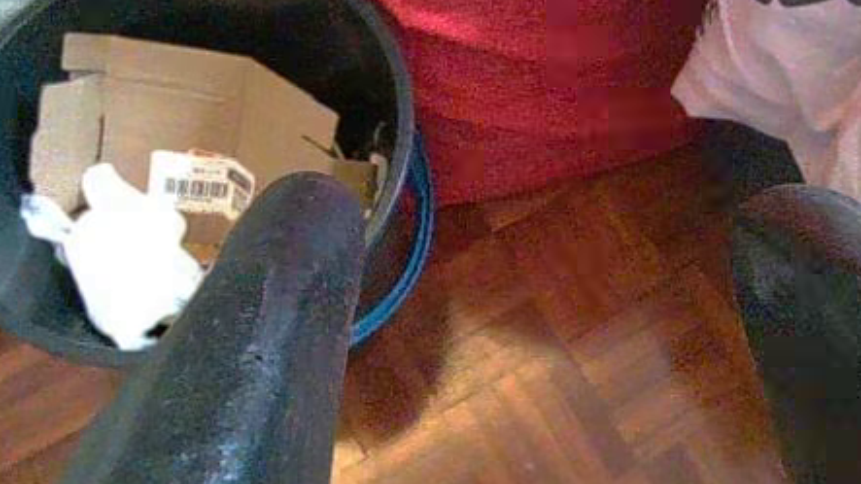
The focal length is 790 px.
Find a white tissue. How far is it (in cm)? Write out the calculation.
Pixel: (137, 276)
Edge pixels: (76, 278), (173, 210)
Size in pixels = √((173 − 76)² + (278 − 210)²) = 118 px
Physical size ≈ 8.0 cm
Depth = focal length × physical size / size in pixels = 790 × 8.0 / 118 = 53.6 cm
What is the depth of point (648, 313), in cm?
73.4
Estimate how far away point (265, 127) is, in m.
0.609
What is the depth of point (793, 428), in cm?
8.8
